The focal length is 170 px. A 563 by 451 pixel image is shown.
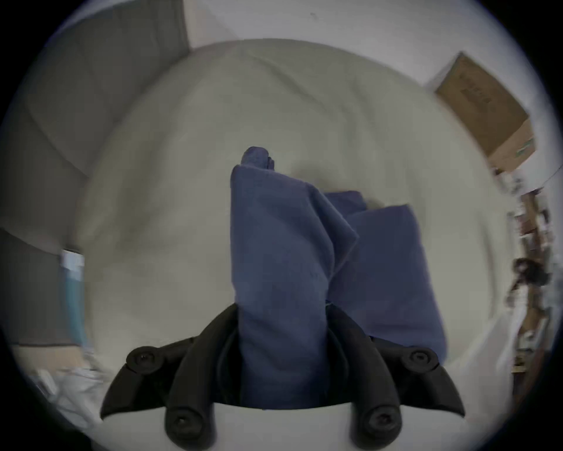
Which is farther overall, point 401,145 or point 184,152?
point 401,145

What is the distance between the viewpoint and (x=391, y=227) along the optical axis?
0.155 metres

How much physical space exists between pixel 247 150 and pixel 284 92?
0.154 meters

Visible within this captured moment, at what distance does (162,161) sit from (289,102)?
205mm

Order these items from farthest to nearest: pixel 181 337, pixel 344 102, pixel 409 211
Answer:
pixel 344 102 → pixel 409 211 → pixel 181 337

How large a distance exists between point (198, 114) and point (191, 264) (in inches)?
8.66

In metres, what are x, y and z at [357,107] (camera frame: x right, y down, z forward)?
(0.134, -0.210, 0.225)

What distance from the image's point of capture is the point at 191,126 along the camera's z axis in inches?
7.47

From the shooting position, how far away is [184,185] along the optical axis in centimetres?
16.1

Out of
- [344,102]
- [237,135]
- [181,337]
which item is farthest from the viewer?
[344,102]

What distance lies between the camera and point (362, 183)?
169 mm

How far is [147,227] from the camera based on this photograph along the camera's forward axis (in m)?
0.144

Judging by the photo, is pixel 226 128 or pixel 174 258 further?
pixel 226 128

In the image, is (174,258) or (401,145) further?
(401,145)

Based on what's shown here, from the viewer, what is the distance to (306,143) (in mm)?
183

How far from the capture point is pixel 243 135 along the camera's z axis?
0.184 meters

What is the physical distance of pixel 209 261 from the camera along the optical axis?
0.455 feet

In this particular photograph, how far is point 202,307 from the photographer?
125 millimetres

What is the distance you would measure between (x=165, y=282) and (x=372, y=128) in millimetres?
335

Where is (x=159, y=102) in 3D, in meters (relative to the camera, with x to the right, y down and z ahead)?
(-0.257, -0.259, 0.222)

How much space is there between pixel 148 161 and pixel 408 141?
408 millimetres

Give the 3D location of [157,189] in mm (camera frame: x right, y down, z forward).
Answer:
(-146, -43, 158)

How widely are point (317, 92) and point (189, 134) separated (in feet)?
0.742
